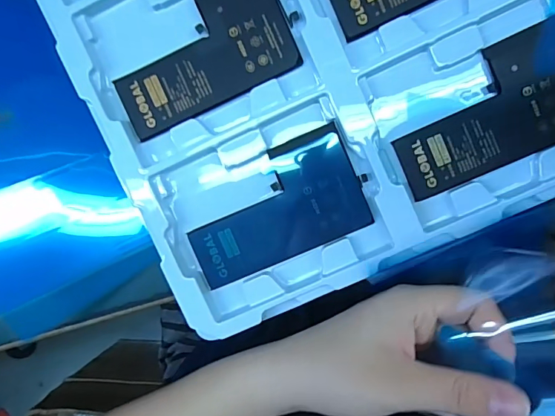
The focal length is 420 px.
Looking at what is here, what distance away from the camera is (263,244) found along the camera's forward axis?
0.257m

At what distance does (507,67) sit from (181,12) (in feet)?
0.624

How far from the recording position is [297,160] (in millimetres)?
251

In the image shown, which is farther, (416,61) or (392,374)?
(416,61)

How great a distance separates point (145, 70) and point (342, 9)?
0.121 meters

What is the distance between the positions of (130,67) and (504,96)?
219mm

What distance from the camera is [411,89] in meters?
0.248

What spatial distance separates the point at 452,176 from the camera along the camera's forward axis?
0.797ft

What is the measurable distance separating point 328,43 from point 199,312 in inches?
6.85

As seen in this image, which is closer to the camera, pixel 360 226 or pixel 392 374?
pixel 392 374

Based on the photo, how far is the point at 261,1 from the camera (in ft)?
0.799

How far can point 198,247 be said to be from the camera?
260 mm

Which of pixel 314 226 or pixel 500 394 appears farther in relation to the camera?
pixel 314 226

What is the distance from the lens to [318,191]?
25.1 cm

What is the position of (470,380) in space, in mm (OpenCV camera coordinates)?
(89, 80, 192)

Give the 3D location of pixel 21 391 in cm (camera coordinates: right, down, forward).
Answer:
(-62.2, 44.6, 103.8)

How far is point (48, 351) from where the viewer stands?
1.071m

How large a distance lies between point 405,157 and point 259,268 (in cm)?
11.0

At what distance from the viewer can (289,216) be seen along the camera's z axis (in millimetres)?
254

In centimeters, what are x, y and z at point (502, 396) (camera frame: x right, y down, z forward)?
(10.0, 8.3, 18.4)

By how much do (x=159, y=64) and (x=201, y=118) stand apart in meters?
0.040
